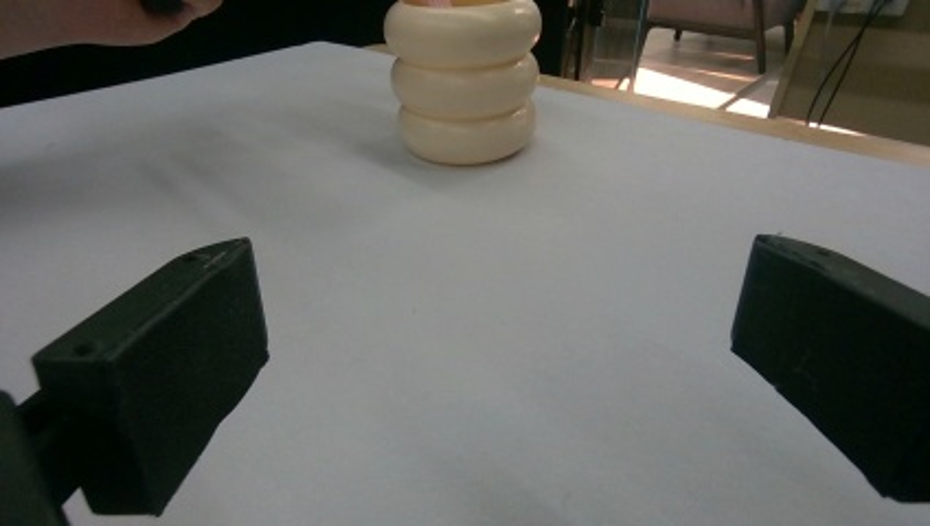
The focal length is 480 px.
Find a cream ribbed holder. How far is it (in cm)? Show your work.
Pixel: (466, 84)
Endpoints: (391, 83), (536, 83)
Size in the image = 536 - 391 = 145 px
Physical size: about 9.7 cm
Distance = focal length * physical size / size in the image = 480 * 9.7 / 145 = 32.1 cm
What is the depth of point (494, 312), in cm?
21.2
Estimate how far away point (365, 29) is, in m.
0.938
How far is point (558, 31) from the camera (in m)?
1.503
